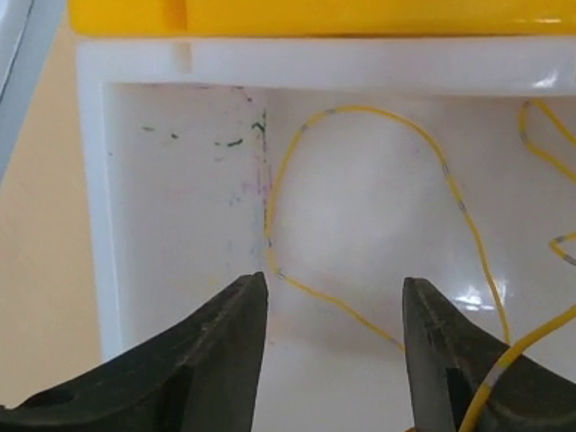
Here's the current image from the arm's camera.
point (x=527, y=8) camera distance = 4 in.
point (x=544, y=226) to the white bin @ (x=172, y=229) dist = 4 in.
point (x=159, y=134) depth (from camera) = 7 in.
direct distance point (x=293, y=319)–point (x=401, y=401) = 2 in.
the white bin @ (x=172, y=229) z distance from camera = 7 in.
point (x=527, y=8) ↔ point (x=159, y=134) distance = 4 in.
